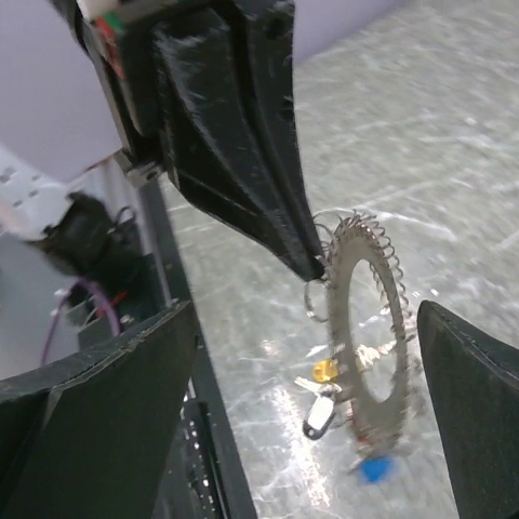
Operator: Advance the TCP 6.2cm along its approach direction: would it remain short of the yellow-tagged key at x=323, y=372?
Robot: Yep
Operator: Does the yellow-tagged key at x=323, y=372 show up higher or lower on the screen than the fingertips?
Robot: Lower
